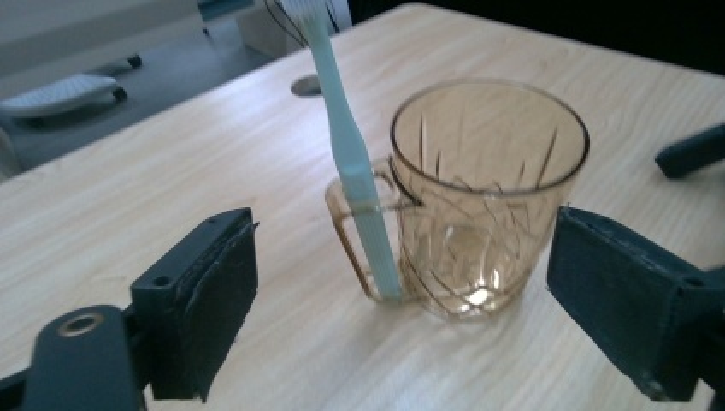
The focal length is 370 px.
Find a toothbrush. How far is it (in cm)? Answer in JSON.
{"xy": [351, 161], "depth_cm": 13.9}
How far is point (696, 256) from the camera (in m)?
0.214
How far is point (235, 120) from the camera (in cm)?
36.6
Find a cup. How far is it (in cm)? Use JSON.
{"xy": [488, 197], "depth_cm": 12.5}
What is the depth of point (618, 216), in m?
0.239
